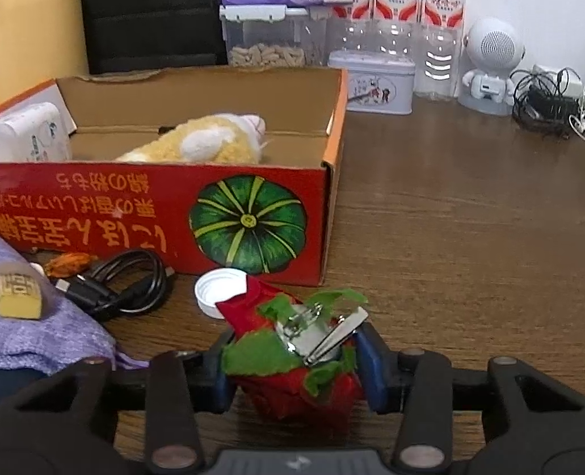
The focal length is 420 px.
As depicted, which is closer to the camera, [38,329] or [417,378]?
[417,378]

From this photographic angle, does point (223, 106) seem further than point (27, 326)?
Yes

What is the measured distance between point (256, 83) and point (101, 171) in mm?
230

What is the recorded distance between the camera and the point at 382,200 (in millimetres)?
310

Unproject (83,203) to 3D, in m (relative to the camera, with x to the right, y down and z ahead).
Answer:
(-0.116, -0.019, 0.214)

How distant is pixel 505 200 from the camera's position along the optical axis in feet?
1.031

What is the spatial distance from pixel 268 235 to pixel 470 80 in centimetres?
47.7

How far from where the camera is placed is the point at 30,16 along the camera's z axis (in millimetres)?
379

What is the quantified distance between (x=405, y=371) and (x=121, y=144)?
15.49 inches

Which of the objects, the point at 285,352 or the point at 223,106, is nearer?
the point at 285,352

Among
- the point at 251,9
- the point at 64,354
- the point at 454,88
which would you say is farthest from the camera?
the point at 454,88

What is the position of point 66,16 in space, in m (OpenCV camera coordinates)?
(-0.282, -0.272, 0.416)

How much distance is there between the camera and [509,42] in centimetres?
46.6

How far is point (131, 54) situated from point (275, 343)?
0.545 meters

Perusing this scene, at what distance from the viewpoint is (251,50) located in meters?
0.479

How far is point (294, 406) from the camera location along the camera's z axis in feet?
0.377

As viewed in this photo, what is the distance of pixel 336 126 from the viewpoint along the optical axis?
0.230 meters

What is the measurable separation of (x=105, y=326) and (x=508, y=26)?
57.5cm

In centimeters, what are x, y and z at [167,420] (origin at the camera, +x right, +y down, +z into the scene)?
(-2.2, 3.2, 6.7)

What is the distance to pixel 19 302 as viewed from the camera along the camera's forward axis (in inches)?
6.31

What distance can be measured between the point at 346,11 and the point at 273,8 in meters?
0.124

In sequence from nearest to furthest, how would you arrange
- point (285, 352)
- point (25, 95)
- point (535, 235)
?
point (285, 352), point (535, 235), point (25, 95)

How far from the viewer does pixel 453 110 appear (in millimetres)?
515
